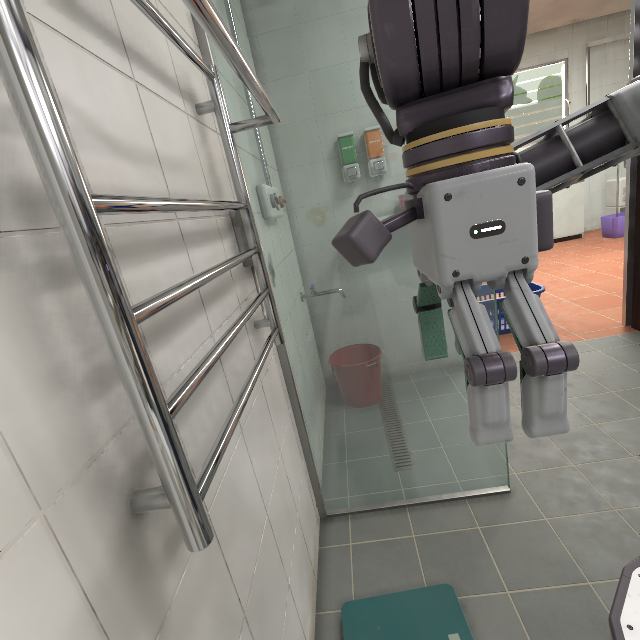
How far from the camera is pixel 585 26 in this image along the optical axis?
14.490 feet

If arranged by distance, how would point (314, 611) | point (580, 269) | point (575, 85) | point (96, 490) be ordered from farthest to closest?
point (575, 85) > point (580, 269) > point (314, 611) > point (96, 490)

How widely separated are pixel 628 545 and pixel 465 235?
4.179 feet

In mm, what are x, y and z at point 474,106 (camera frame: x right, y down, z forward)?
(86, -118, 205)

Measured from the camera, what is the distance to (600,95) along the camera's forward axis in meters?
4.619

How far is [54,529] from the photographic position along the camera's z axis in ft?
0.906

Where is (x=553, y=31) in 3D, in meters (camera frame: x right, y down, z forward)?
(2.808, -3.470, 4.443)

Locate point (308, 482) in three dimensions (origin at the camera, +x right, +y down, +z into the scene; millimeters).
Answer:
(-38, 535, 1215)

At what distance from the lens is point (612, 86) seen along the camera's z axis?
4586mm

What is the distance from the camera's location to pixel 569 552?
1011 millimetres

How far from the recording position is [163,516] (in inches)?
16.16

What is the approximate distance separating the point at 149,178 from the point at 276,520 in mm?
714

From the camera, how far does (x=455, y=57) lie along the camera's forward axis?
0.626 ft

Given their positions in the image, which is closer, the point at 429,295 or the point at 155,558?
the point at 429,295

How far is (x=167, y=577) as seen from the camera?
398 mm

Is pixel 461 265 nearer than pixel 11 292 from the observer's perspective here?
Yes

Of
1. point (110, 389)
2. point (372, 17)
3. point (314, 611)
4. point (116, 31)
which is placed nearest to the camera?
point (372, 17)

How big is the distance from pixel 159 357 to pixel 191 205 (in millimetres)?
208

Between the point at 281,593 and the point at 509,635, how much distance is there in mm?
558

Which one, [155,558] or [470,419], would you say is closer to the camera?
[470,419]

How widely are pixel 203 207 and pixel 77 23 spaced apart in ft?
0.779

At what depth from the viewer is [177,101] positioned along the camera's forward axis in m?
0.685

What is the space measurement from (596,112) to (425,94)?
0.488 meters
